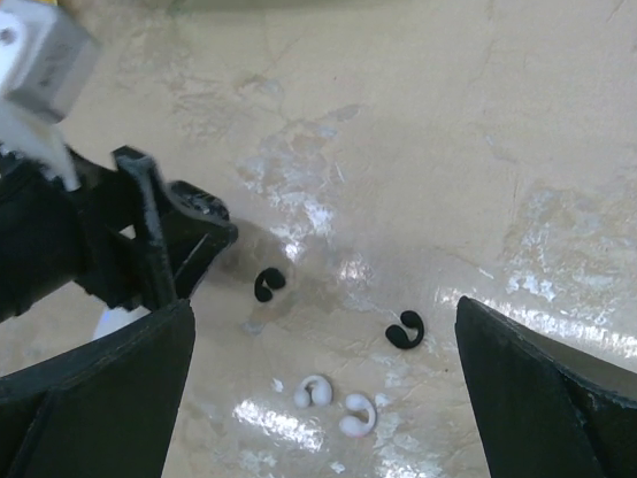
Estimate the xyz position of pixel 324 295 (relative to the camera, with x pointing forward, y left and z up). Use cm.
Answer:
(33.6, -0.5, -4.2)

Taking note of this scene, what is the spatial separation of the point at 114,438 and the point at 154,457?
0.025m

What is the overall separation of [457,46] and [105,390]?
0.359 meters

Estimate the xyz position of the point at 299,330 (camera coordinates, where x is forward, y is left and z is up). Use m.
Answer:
(0.335, 0.014, -0.068)

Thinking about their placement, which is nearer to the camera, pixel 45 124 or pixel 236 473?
pixel 45 124

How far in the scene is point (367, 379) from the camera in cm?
30.9

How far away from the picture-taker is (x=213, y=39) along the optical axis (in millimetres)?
444

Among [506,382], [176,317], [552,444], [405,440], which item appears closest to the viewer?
[552,444]

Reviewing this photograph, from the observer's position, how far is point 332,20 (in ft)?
1.327

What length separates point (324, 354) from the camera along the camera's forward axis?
32.4 cm

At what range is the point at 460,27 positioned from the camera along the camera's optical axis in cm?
36.2

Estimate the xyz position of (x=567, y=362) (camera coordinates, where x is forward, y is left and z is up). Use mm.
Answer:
(87, -49, -24)

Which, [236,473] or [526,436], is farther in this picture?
[236,473]

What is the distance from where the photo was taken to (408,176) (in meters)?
0.341

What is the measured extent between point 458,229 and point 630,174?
116 mm

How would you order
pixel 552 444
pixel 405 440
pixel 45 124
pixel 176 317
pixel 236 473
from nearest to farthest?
pixel 552 444 < pixel 176 317 < pixel 45 124 < pixel 405 440 < pixel 236 473

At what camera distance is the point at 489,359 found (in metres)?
0.116

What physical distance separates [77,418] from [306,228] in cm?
28.2

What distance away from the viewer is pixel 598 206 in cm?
29.3

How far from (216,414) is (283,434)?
5.6 cm

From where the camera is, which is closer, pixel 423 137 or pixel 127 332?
pixel 127 332

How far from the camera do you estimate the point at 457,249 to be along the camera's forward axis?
0.315 m

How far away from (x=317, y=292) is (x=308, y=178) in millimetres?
94
